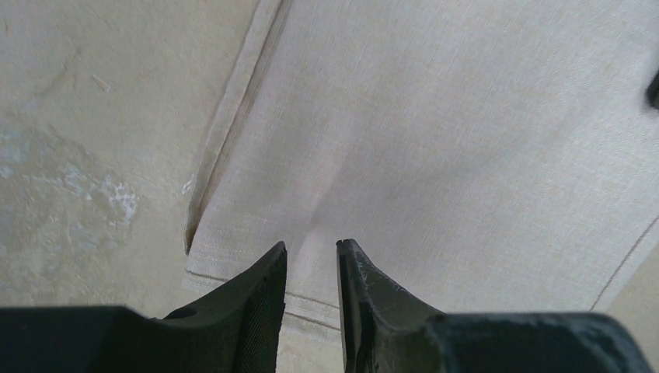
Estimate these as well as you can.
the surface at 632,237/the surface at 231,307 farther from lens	the surface at 632,237
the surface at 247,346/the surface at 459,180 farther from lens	the surface at 459,180
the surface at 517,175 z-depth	19.0 cm
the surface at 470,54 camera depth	17.1 cm
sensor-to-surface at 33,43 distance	15.7 cm
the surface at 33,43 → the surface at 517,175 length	25.7 cm
